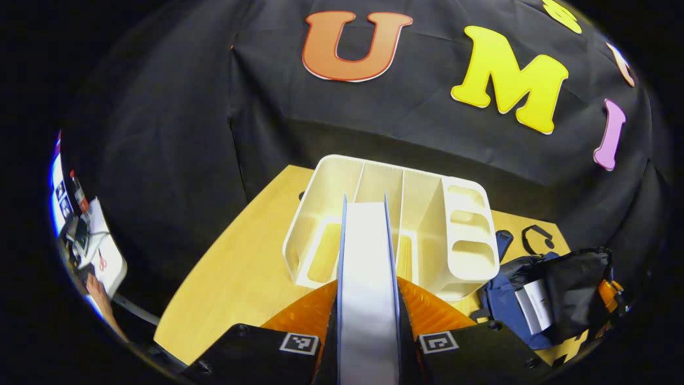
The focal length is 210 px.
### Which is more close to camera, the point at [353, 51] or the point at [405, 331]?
point at [405, 331]

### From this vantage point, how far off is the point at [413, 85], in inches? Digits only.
18.2

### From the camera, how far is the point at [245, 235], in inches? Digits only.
18.1

